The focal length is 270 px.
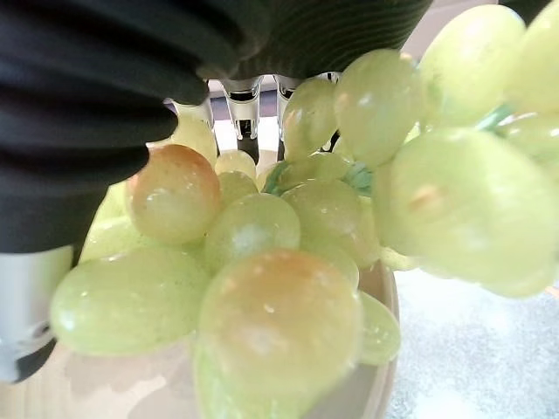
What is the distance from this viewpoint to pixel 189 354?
0.360ft

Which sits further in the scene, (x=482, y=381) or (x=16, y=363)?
(x=482, y=381)

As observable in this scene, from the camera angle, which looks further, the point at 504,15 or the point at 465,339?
the point at 465,339

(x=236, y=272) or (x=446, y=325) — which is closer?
(x=236, y=272)

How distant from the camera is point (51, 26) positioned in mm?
36

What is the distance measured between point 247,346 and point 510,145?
74mm

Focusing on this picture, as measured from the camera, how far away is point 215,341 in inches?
2.37

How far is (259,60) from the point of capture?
8.3 centimetres

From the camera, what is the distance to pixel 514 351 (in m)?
0.095

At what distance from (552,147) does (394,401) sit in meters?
0.085

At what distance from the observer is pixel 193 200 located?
7.2cm

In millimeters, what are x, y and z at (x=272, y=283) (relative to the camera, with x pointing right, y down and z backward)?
(1, 13, -60)

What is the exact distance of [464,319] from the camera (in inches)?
4.16

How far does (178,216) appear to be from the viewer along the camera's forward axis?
0.072 m

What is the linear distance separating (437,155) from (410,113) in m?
0.014

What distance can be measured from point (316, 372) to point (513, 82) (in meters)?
0.081

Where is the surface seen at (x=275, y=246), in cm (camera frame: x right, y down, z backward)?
(0.2, 0.5, -6.6)

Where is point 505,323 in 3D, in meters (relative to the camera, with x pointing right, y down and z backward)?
(0.087, 0.036, -0.101)

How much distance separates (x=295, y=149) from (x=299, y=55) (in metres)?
0.028

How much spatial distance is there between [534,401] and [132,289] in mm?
122

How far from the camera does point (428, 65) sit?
7.3cm
